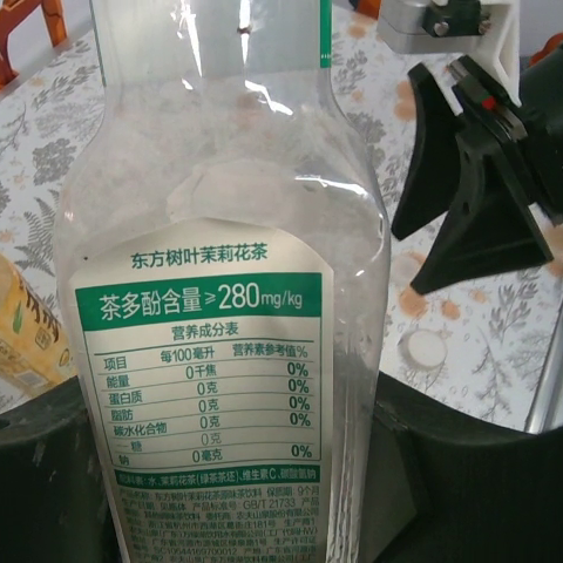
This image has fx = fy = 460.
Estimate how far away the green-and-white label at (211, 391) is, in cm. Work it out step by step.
Physical size ≈ 4.2 cm
Opposite edges: (87, 391), (332, 391)
Apparent size = 332 − 87 = 245 px
Distance from the camera = focal length × physical size / apparent size = 460 × 4.2 / 245 = 7.9 cm
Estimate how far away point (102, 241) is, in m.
0.07
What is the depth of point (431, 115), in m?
0.28
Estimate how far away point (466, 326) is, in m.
0.46
